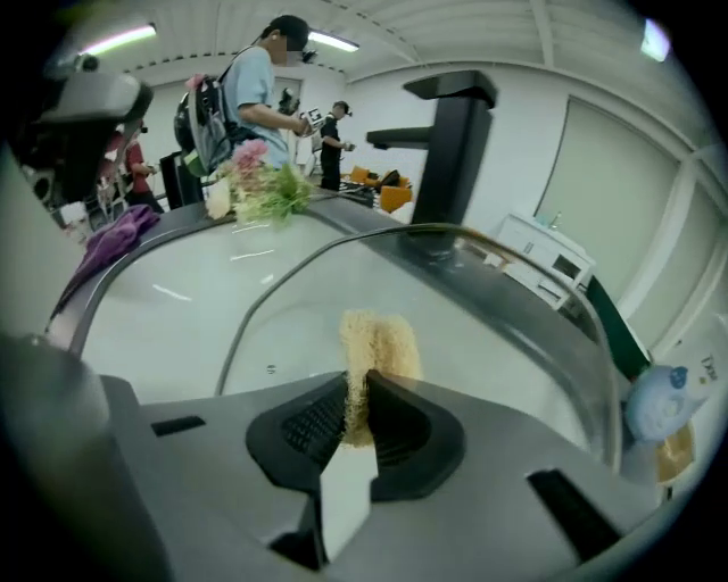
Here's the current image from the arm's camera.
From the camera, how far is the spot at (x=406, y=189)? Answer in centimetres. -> ~252 cm
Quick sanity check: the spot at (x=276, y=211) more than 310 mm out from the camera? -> No
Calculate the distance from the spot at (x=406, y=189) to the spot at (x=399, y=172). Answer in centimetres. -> ~43 cm
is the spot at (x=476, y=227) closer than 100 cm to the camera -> No
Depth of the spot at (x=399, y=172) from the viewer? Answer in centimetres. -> ~262 cm
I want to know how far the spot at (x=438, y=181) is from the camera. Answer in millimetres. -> ~135 mm
